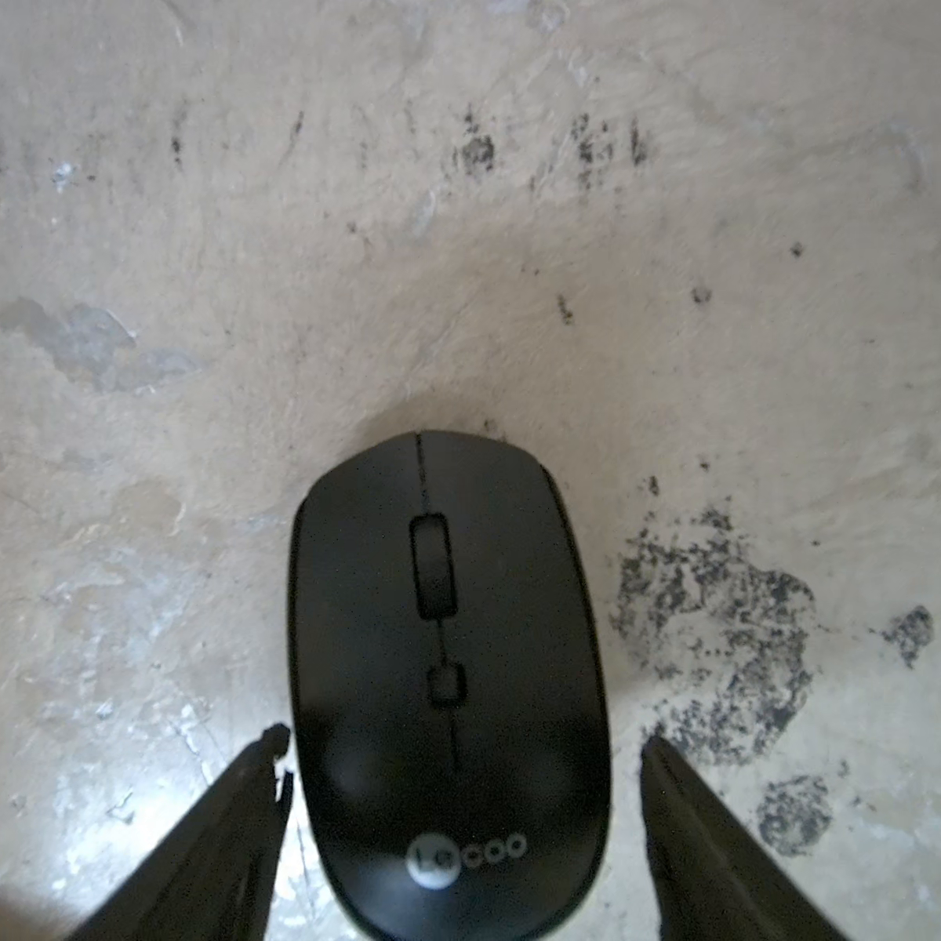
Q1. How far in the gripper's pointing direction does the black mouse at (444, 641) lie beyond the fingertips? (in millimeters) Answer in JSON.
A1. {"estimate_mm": 8}

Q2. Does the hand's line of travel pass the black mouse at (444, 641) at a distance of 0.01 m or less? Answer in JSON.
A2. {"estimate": false}

